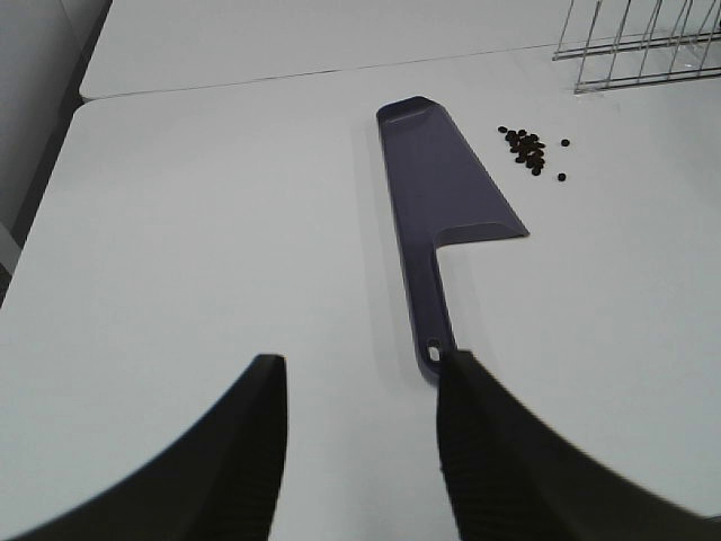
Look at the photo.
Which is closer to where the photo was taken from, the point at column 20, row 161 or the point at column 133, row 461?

the point at column 133, row 461

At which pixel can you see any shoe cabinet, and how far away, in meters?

I don't see any shoe cabinet in this image.

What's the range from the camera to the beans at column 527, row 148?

0.446 metres

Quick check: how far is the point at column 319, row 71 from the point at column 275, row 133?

0.095 metres

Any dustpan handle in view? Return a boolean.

true

